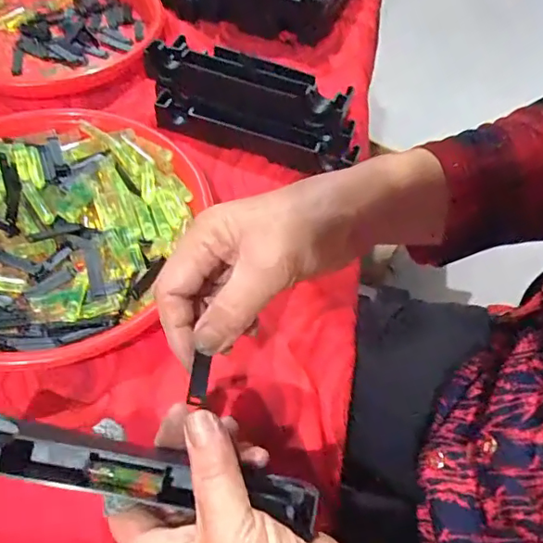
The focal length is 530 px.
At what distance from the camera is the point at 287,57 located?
595 millimetres

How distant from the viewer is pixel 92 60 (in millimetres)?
560

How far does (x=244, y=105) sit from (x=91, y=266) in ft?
0.665

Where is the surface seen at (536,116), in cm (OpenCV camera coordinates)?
(16.6, -9.8, 34.4)

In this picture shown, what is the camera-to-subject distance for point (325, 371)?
39.7cm

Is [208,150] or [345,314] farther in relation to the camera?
[208,150]

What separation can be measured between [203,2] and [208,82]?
0.706 ft

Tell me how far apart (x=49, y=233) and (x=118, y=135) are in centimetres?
11.8

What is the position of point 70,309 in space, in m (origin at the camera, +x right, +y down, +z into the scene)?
(-0.146, 0.027, 0.376)

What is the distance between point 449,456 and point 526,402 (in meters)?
0.076

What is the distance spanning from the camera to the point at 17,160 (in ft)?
1.448

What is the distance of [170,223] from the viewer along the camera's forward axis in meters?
0.419

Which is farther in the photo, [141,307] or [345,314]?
[345,314]

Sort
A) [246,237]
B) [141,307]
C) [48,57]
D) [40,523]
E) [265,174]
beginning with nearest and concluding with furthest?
[246,237] < [40,523] < [141,307] < [265,174] < [48,57]

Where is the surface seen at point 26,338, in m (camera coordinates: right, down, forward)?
(-0.172, 0.047, 0.361)

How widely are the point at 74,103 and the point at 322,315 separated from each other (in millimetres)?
336

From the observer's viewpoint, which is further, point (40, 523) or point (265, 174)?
point (265, 174)

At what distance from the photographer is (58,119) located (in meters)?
0.472

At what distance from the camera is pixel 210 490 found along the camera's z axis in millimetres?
242

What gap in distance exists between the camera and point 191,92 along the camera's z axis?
489mm

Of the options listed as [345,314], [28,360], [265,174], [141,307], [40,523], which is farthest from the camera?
[265,174]

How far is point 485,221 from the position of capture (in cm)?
34.8

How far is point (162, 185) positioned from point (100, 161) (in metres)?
0.066
